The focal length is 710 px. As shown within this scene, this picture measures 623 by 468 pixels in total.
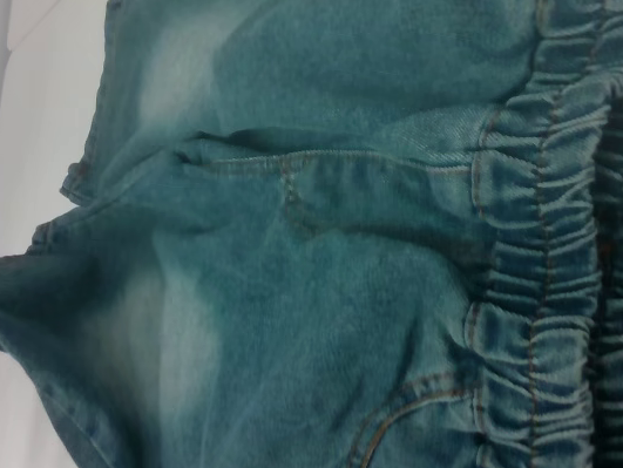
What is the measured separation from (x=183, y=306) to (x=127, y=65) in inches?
9.42

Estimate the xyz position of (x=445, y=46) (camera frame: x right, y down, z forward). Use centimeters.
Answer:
(5.2, -7.3, 27.6)

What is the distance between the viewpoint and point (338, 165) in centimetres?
32.2

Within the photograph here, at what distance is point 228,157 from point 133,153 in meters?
0.13

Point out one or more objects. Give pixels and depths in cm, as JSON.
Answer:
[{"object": "waist", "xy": [546, 252], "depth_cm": 22.6}]

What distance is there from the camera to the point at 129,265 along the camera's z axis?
1.612 ft

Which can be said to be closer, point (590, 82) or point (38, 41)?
point (590, 82)

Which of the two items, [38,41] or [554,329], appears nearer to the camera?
[554,329]

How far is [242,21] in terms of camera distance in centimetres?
40.2

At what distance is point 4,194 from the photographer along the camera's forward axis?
846 millimetres

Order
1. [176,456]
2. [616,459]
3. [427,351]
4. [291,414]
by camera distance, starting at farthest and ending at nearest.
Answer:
[176,456] → [291,414] → [427,351] → [616,459]

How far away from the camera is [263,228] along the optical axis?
363 millimetres

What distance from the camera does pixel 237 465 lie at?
34.3 cm

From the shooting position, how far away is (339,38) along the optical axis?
0.32 metres

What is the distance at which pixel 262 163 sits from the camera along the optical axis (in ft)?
1.21

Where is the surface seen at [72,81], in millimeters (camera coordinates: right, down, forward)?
(-230, -147, 696)

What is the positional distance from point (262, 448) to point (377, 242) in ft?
0.38

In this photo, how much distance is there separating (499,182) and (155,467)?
28.8cm
